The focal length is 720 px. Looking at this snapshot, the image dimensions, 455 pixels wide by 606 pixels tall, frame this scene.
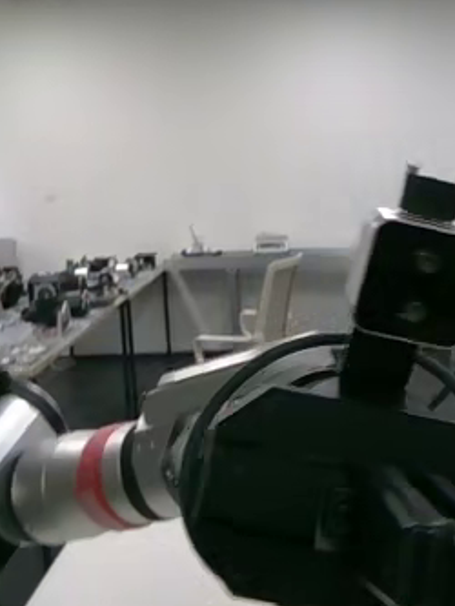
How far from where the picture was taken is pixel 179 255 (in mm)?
4900

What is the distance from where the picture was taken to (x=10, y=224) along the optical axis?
513.2 centimetres

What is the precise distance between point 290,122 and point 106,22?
1.49m

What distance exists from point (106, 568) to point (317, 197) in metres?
4.09

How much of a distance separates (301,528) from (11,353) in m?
2.48

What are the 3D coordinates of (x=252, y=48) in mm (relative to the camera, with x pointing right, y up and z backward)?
(170, 1775, -4873)

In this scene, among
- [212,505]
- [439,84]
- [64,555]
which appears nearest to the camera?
[212,505]

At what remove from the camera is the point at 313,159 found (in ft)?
16.01

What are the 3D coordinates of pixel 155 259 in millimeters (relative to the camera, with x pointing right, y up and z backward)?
(-492, 306, -4940)

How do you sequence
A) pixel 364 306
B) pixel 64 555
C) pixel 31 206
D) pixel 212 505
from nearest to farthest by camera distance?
pixel 212 505, pixel 364 306, pixel 64 555, pixel 31 206

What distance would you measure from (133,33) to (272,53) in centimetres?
98.8

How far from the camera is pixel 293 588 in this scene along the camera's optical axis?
0.21m

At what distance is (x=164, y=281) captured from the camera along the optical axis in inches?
197.68

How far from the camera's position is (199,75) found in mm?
4925

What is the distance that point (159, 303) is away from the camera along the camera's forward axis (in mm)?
5048

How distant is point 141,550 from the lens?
1084 millimetres

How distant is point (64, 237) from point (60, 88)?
106.1cm

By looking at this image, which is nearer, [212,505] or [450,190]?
[212,505]

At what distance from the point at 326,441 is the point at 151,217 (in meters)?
4.88

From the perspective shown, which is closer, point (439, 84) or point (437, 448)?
point (437, 448)

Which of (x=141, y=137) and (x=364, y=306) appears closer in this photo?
(x=364, y=306)

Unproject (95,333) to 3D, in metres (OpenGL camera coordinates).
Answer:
(-0.928, -0.212, -5.111)

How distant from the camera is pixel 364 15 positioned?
15.643 ft
